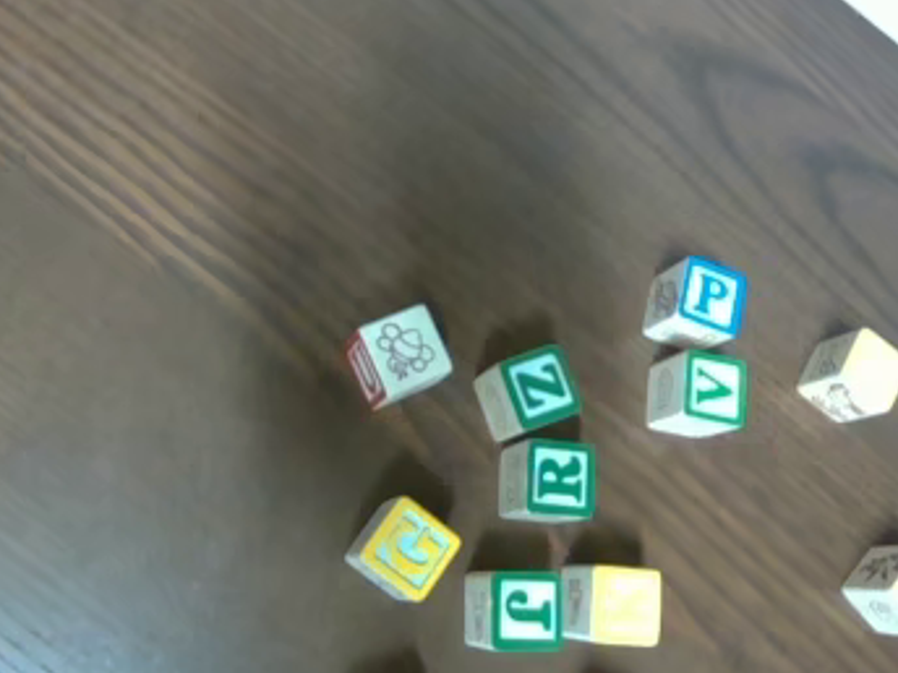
**Question:** If the robot finishes with the block @ <403, 549> and moves on to the blue-edged cube @ <700, 290>, is its sideways motion in the image to the right or left?
A: right B: left
**Answer:** A: right

**Question:** If a level laser beam moves upward across the image from its bottom, which of the block @ <403, 549> or the blue-edged cube @ <700, 290> does it cross first?
A: the block B: the blue-edged cube
**Answer:** A: the block

**Question:** Suppose a caption reads 'the blue-edged cube @ <700, 290> appears on the right side of the block @ <403, 549>'. Is the caption correct?
A: no B: yes
**Answer:** B: yes

